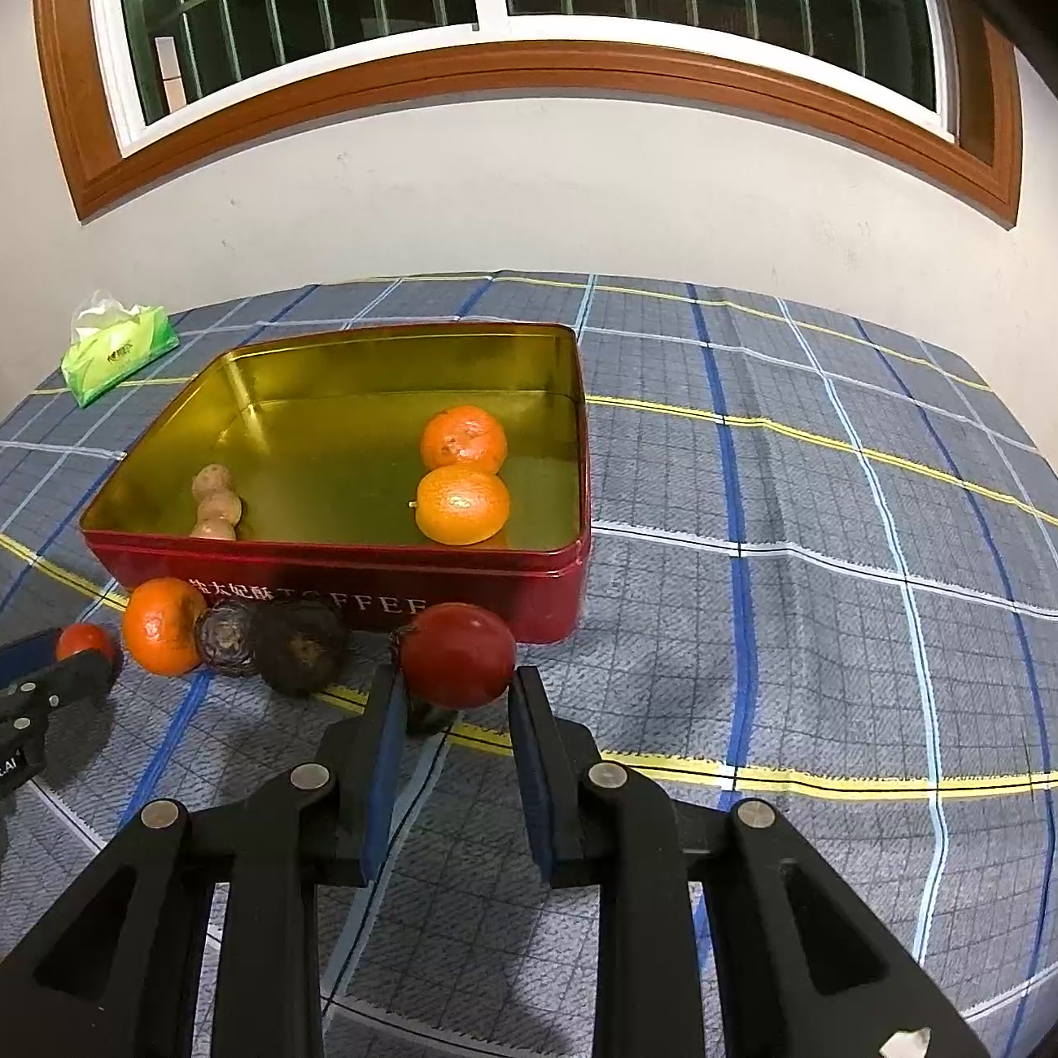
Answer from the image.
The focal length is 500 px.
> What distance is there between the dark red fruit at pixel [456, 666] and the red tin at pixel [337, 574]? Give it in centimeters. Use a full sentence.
The dark red fruit at pixel [456, 666] and the red tin at pixel [337, 574] sit about 7.8 cm from each other.
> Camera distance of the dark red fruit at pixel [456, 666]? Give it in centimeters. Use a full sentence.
The z-distance from the camera to the dark red fruit at pixel [456, 666] is 11.2 cm.
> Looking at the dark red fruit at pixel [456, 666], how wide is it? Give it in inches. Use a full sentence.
The dark red fruit at pixel [456, 666] is approximately 1.1 in in width.
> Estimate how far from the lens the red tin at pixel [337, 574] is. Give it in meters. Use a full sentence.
Looking through the camera, the red tin at pixel [337, 574] is about 0.174 m away.
